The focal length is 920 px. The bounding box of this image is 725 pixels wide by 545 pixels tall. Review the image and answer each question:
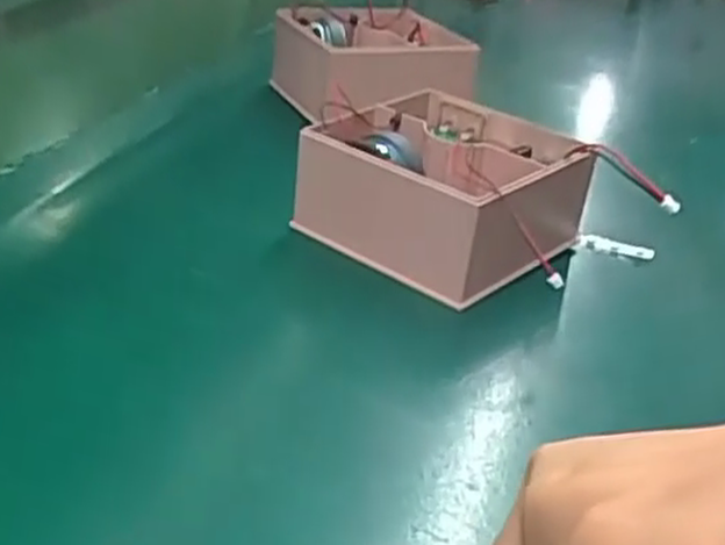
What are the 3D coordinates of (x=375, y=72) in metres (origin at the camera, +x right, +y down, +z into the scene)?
(0.007, -0.118, 0.553)

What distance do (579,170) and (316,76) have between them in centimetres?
19.8

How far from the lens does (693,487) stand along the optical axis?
0.500 ft

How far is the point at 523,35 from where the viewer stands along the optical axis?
0.91 metres

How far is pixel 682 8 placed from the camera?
3.556ft

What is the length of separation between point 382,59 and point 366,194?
0.17 metres

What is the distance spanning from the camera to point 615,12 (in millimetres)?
976

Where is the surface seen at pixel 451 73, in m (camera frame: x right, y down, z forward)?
(0.053, -0.119, 0.568)

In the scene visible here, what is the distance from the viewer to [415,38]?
583 mm

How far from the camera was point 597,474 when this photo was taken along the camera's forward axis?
0.530 feet

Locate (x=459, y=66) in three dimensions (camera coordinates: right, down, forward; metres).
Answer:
(0.058, -0.124, 0.569)

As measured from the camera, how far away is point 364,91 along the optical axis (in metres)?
0.56

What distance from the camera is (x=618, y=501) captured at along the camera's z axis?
150 mm

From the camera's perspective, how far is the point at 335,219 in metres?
0.42

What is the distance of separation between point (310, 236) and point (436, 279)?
0.07m

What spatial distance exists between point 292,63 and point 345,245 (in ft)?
0.68
